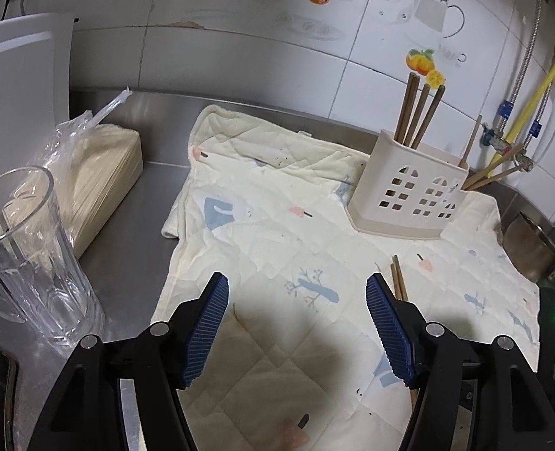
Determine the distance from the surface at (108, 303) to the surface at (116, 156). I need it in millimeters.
188
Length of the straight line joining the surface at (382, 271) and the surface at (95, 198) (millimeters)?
352
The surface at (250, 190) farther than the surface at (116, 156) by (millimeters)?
82
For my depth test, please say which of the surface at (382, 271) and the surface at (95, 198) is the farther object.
surface at (382, 271)
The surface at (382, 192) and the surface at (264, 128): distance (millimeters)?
191
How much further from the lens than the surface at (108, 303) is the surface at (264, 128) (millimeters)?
161
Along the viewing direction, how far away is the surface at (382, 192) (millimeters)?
330
